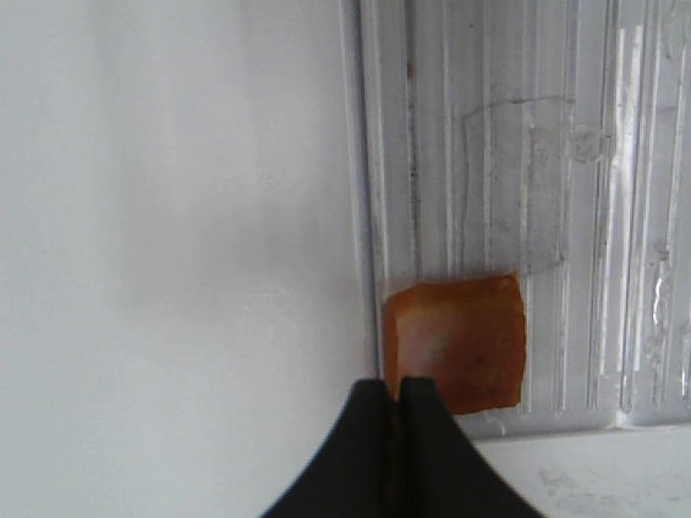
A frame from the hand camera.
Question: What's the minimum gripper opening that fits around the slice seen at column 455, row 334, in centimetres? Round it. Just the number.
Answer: 4

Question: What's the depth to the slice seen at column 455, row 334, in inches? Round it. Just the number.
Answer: 7

